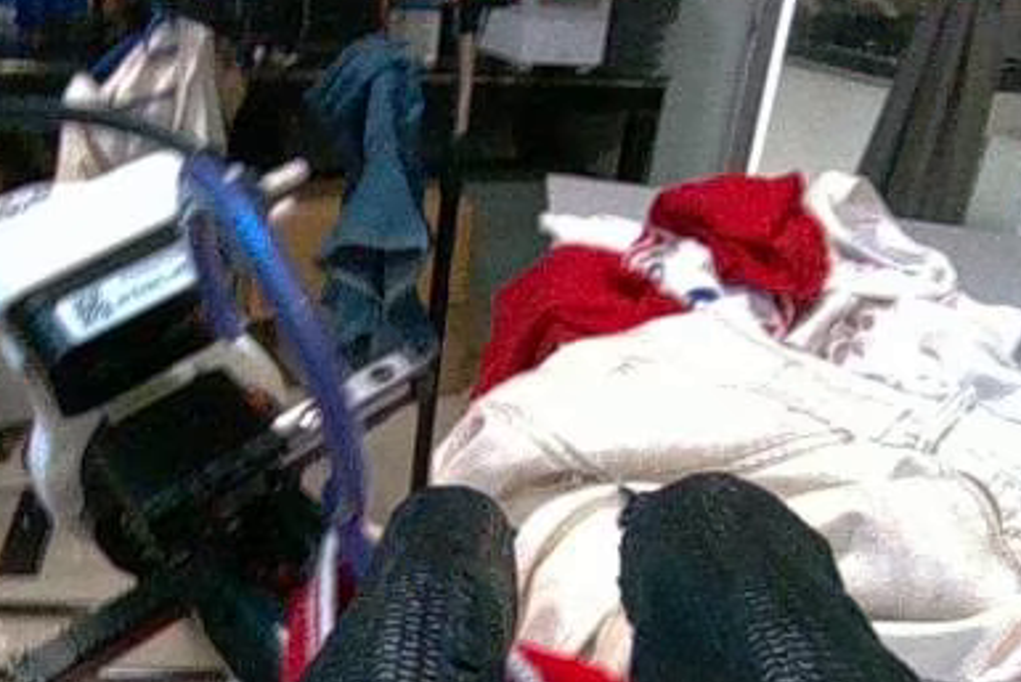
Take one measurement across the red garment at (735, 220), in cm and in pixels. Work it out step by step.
Real size ≈ 13.7 cm
Edge pixels: (661, 196), (825, 249)
Apparent size = √((825 - 661)² + (249 - 196)²) = 172 px
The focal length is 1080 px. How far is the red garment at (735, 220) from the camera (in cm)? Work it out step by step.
Depth = focal length × real size / apparent size = 1080 × 13.7 / 172 = 86.0 cm
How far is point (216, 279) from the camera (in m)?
0.22
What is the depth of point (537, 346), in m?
0.82
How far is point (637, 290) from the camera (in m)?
0.83
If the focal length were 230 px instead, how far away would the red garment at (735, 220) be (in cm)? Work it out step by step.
Depth = focal length × real size / apparent size = 230 × 13.7 / 172 = 18.3 cm
